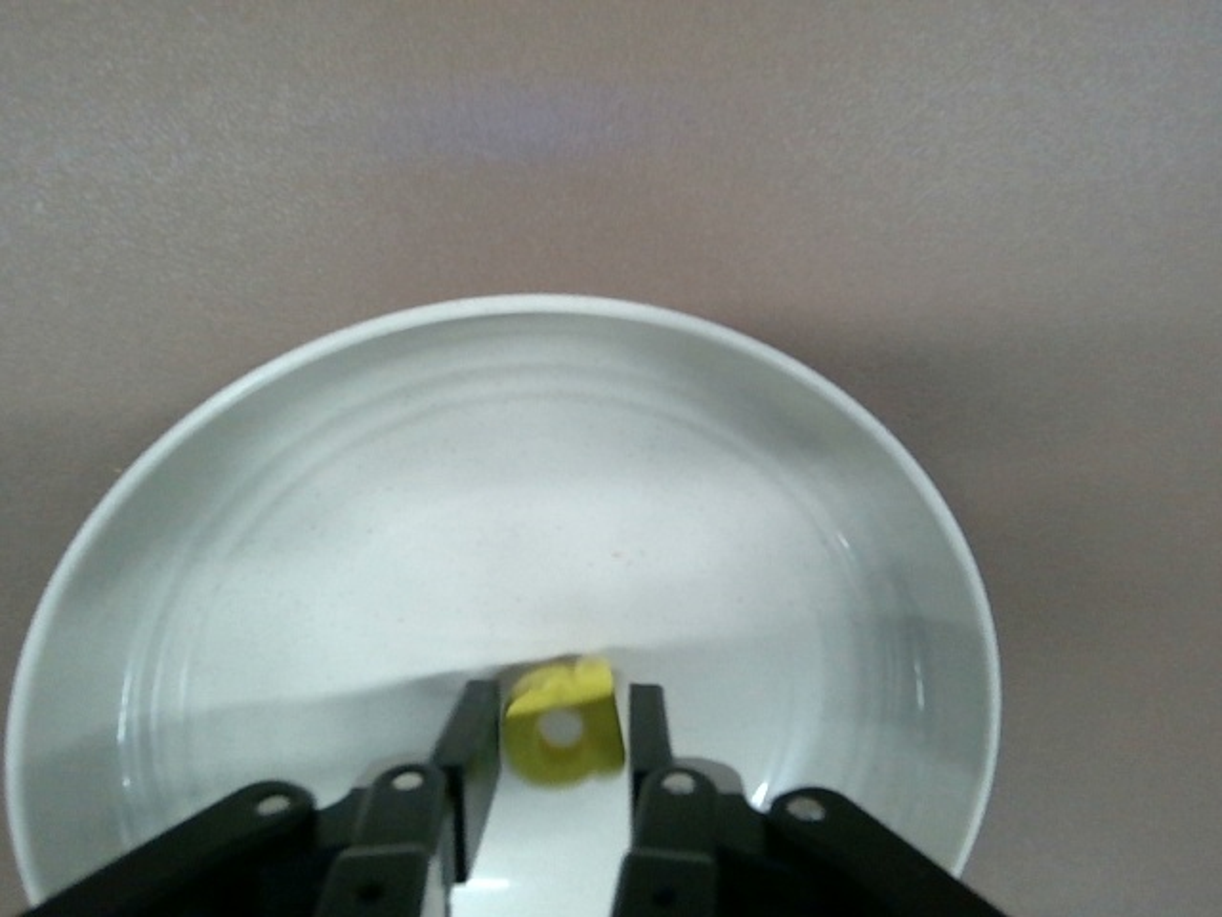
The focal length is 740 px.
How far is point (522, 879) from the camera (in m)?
0.180
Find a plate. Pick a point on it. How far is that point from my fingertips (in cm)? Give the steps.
Where the fingertips would meet: pixel (567, 730), depth ≈ 16.4 cm
Plate: pixel (451, 491), depth ≈ 15.5 cm
Ahead = object depth - fingertip depth = 15.5 - 16.4 = -0.9 cm
Right of the fingertips ≈ -2.4 cm
Down from the fingertips ≈ -5.3 cm
Total distance = √(ahead² + right² + down²) = √((-0.9)² + (-2.4)² + (-5.3)²) = 5.9 cm
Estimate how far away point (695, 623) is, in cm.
17.1
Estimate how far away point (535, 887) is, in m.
0.181
